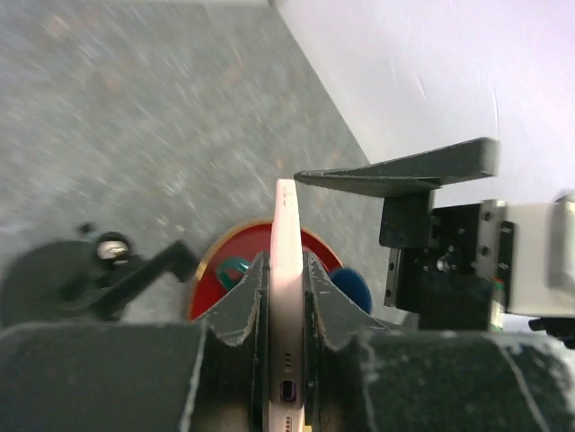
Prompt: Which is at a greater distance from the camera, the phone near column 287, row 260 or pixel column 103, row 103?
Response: pixel column 103, row 103

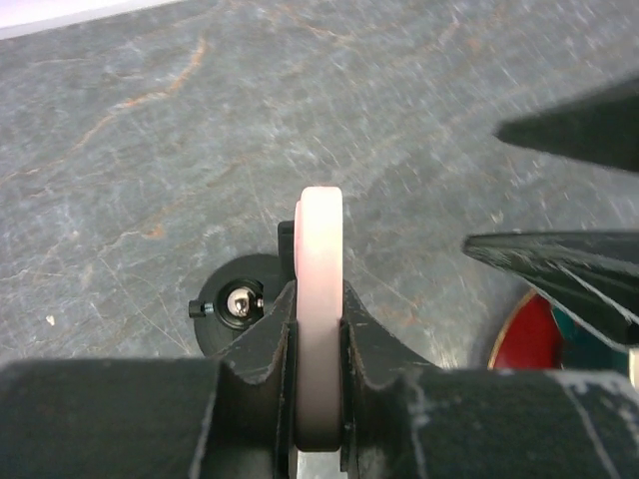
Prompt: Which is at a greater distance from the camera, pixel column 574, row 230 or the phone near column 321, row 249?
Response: pixel column 574, row 230

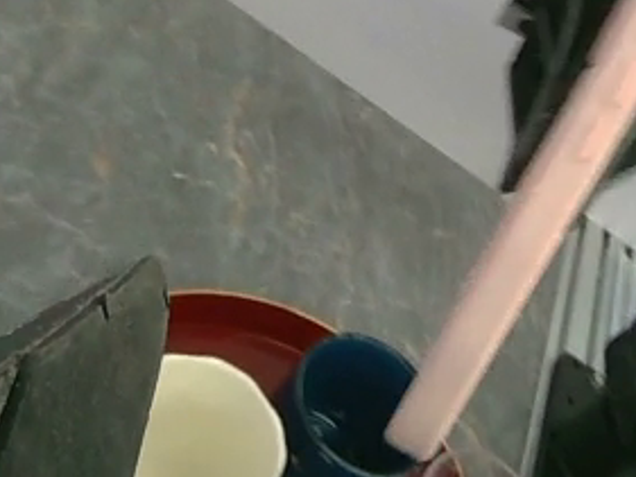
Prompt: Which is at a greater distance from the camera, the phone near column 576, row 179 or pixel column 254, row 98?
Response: pixel column 254, row 98

